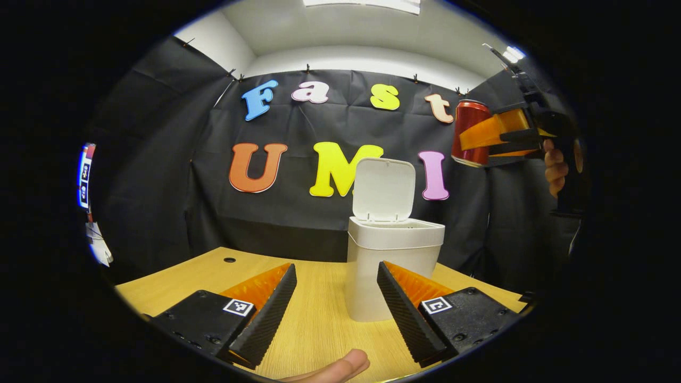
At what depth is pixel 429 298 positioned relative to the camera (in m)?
0.08

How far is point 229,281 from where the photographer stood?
37.7 centimetres

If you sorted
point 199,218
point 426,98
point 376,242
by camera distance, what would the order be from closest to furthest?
point 376,242
point 199,218
point 426,98

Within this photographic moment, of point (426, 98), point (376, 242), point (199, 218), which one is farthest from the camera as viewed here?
point (426, 98)

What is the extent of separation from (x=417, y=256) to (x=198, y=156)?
3.393 feet

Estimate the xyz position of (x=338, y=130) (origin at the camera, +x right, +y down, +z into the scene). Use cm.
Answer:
(-0.3, -35.8, 78.8)

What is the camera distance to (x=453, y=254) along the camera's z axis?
28.31 inches

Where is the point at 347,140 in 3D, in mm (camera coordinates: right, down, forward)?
(38, -298, 785)

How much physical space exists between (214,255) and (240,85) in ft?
3.68

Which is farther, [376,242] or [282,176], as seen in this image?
[282,176]

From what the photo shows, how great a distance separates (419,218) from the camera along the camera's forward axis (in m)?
0.77

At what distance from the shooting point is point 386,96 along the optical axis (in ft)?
2.72

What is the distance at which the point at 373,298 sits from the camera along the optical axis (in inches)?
10.42

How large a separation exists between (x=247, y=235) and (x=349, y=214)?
0.48 m

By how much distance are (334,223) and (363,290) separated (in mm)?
456

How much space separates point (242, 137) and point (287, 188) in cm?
39.7

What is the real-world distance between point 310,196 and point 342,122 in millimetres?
455

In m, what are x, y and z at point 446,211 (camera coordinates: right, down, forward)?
(0.565, 0.102, 0.765)

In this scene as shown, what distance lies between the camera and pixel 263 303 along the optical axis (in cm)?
7.5

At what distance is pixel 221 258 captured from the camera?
1.719 feet

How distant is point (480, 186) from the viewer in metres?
0.71

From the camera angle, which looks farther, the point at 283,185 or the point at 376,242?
the point at 283,185

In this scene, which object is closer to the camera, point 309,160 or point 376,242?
point 376,242
